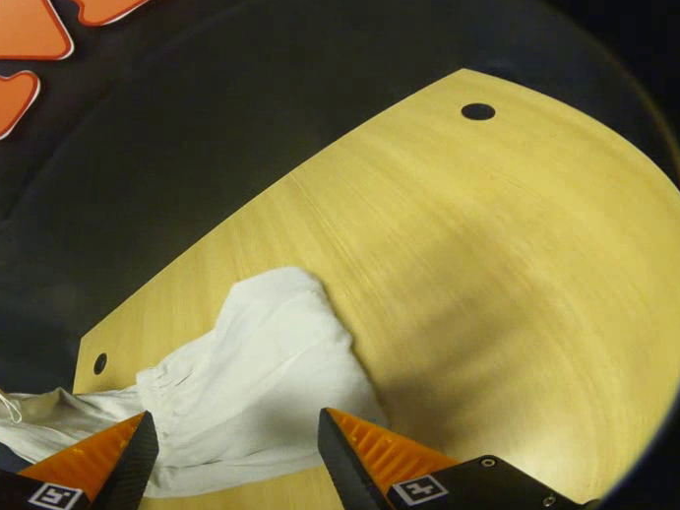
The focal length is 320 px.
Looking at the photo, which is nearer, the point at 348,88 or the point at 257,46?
the point at 257,46

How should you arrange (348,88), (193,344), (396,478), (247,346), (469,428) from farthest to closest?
(348,88) > (193,344) > (247,346) > (469,428) > (396,478)

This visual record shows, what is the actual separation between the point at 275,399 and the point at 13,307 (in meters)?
0.633

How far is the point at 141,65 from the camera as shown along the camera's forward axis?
26.7 cm

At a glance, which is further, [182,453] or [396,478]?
[182,453]

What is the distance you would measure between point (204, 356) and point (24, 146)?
0.418 m

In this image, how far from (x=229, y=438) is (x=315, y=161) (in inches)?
18.32

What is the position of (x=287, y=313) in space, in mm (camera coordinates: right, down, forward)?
(-47, 61, 283)

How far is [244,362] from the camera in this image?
0.271 meters

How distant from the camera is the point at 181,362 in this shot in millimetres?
338

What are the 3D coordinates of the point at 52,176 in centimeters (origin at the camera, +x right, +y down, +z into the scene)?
(-39.0, -14.6, 29.7)

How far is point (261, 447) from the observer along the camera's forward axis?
22.3 centimetres

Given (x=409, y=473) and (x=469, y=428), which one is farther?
(x=469, y=428)

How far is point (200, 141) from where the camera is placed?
1.311 feet

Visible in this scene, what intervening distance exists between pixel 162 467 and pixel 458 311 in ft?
1.156

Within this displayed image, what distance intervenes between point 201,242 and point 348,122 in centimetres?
35.9

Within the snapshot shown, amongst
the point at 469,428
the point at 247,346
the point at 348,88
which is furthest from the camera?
the point at 348,88

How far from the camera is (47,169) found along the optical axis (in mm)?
285

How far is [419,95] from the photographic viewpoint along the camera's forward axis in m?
0.500

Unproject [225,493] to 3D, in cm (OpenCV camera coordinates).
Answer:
(-8.3, 25.9, 20.5)

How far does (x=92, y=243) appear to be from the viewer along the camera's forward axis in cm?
41.6

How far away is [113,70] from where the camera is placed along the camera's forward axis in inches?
9.84

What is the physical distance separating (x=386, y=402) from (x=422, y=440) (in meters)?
0.052
